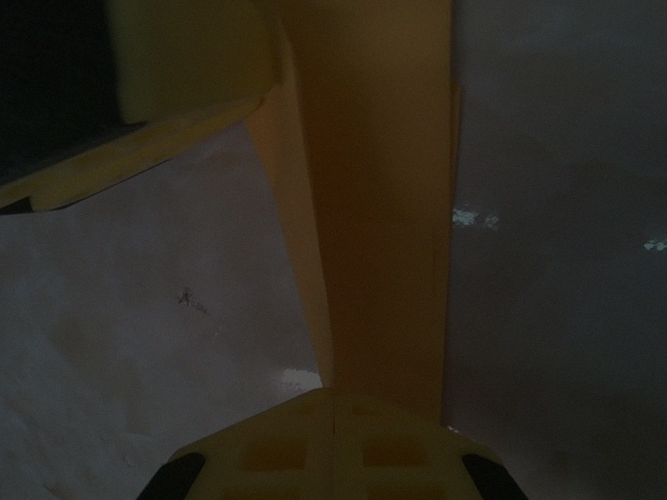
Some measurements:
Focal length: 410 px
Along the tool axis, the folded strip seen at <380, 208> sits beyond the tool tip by 2.6 cm.
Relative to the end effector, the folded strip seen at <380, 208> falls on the right.
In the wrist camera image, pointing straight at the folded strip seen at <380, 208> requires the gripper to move up.
